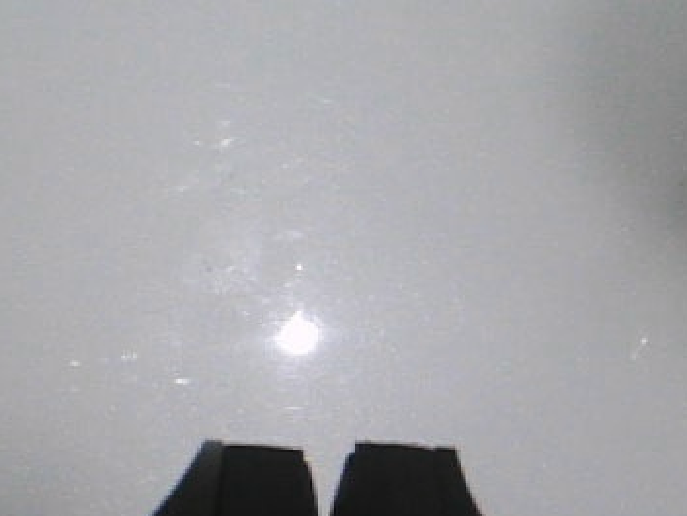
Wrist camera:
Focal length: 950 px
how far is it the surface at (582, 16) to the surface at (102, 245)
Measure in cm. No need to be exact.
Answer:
24 cm
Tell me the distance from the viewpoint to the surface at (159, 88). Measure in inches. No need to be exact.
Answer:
16 in
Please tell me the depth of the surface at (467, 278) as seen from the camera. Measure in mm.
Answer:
363 mm
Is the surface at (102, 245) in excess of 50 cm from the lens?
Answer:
no
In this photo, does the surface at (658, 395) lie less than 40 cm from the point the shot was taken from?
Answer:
yes
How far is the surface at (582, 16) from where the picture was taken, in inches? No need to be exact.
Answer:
18 in
